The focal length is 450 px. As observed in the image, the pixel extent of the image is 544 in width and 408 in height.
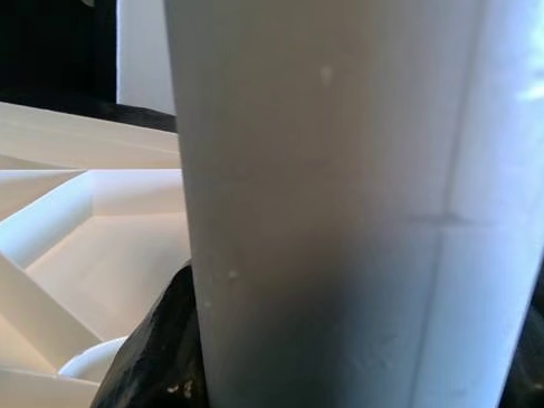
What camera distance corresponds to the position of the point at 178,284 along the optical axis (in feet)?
0.235

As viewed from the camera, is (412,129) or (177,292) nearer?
(412,129)

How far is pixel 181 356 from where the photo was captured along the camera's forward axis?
0.060 meters

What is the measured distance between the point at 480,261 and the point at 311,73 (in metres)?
0.030

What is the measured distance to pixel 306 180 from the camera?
0.052m

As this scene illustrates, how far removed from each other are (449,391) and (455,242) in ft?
0.059

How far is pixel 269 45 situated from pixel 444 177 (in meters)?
0.024

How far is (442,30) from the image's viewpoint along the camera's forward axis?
44mm

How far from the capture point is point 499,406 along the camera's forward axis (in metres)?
0.057

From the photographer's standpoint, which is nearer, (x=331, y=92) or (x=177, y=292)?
(x=331, y=92)

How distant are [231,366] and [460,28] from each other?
47 mm

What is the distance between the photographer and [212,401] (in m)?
0.061

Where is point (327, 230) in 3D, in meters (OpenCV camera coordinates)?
(0.007, 0.003, 0.053)

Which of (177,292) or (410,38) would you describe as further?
(177,292)

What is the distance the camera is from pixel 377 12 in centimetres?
4.4

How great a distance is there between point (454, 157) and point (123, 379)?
5.0 cm

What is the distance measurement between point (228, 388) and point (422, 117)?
0.134 ft

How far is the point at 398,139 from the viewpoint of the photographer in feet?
0.158

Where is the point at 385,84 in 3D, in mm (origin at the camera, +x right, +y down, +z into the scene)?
(12, -12, 46)

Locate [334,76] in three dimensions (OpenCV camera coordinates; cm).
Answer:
(0.7, -1.3, 4.7)

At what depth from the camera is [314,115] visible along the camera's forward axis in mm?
49
